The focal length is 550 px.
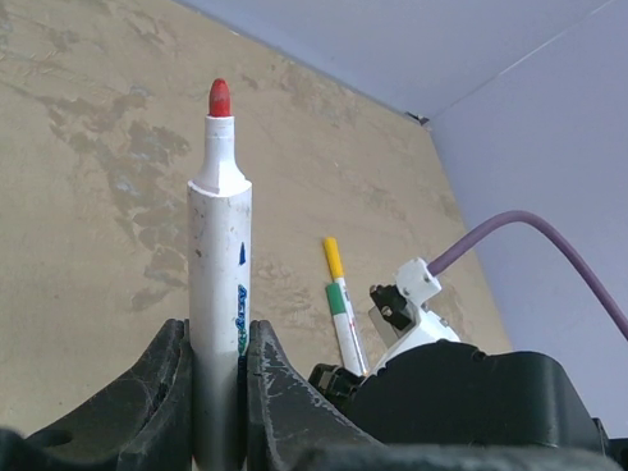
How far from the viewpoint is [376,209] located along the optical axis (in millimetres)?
669

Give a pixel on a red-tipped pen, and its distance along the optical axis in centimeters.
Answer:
(219, 234), 10.4 centimeters

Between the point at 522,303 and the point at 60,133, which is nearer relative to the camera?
the point at 60,133

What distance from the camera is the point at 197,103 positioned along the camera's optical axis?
0.505 m

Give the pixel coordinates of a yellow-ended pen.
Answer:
(340, 311)

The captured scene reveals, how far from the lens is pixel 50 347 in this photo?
305 millimetres

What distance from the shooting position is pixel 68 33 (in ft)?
1.391

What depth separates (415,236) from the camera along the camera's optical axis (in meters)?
0.708

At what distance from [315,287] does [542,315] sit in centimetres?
41.8

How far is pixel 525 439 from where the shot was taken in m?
0.157

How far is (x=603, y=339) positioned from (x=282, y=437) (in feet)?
2.512

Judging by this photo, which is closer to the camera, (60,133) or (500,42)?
(60,133)

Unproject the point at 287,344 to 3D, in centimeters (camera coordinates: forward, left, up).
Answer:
(45.4, 2.3, -9.0)

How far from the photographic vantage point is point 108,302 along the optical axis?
346 millimetres

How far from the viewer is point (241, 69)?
0.585m

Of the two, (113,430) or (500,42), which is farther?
(500,42)

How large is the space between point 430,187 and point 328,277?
335 millimetres

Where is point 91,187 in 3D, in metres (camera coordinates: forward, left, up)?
(0.376, 0.158, 0.034)

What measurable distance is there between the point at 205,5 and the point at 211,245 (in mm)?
576
